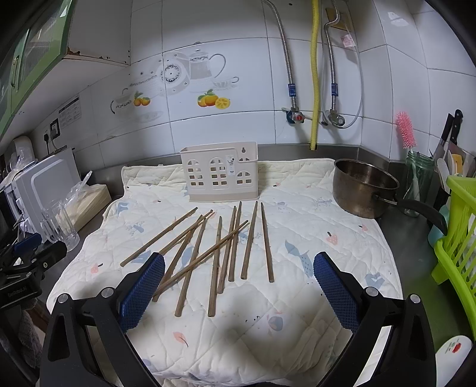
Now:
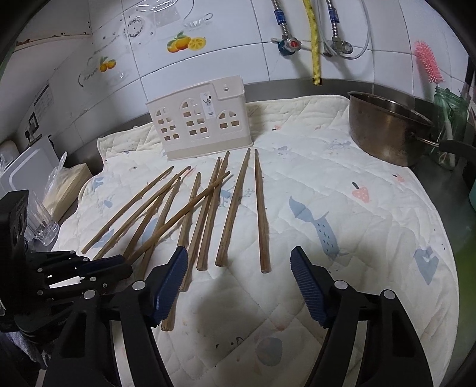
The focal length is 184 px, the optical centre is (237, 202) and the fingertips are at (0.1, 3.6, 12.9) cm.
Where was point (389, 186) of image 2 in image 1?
[354, 234]
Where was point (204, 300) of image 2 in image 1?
[235, 297]
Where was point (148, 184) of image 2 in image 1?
[177, 219]
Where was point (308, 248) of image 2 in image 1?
[296, 270]
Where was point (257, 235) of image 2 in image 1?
[265, 262]
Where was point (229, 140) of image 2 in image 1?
[242, 193]
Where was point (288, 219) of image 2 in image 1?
[283, 253]
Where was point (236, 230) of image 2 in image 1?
[251, 259]
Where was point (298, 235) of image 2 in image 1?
[290, 263]
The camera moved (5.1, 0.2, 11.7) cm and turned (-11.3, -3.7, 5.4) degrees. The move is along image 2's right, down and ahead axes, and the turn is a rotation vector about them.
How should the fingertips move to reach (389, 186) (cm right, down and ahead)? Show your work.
Match in image 1: (354, 234)
Lens distortion: too large to triangulate
Depth ~ 18.7 cm
Right of the camera ~ 21.0 cm
Down from the camera ~ -2.2 cm
Offset = (right, down, depth) - fingertips = (21.0, -2.2, 18.7) - (0.1, 3.6, 12.9) = (20.9, -5.8, 5.8) cm
If I closed now, would that point be between the fingertips? no
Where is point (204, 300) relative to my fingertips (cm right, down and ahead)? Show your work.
Match in image 1: (235, 297)
Lens distortion: too large to triangulate
Depth ~ 13.9 cm
Right of the camera ~ -2.8 cm
Down from the camera ~ 8.4 cm
Offset = (right, down, depth) - fingertips = (-2.8, 8.4, 13.9) - (0.1, 3.6, 12.9) = (-2.9, 4.8, 1.0) cm
If I closed now, would that point be between the fingertips? no
